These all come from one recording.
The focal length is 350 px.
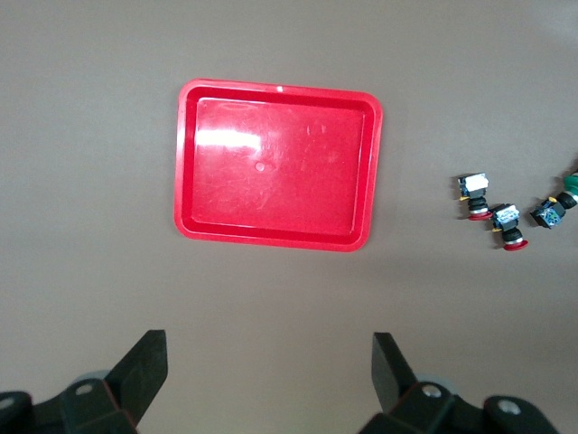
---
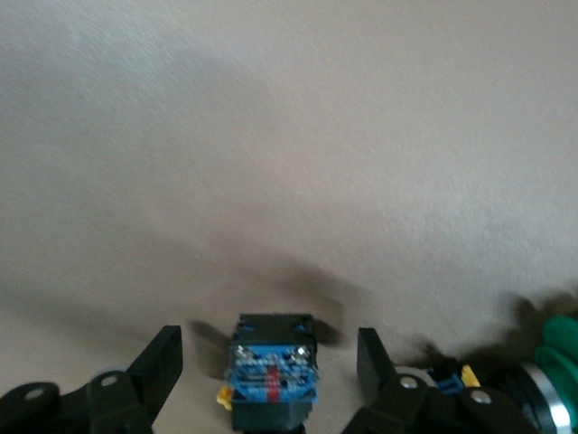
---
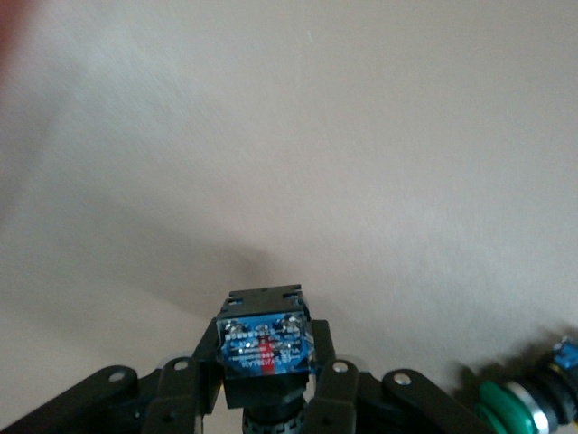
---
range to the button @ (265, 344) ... 13 cm.
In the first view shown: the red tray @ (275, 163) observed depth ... 60 cm.
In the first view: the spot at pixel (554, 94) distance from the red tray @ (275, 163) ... 49 cm.
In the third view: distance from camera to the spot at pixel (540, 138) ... 19 cm.
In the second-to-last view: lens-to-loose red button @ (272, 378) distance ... 13 cm.
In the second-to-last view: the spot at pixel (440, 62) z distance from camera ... 14 cm.
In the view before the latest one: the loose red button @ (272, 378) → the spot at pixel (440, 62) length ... 14 cm.
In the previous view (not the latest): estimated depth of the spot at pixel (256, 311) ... 16 cm.
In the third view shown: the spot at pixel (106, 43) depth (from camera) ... 18 cm.
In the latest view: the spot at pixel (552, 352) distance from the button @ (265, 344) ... 19 cm.
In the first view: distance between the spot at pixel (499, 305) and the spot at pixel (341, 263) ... 31 cm.
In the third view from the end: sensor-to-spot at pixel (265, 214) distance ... 62 cm.
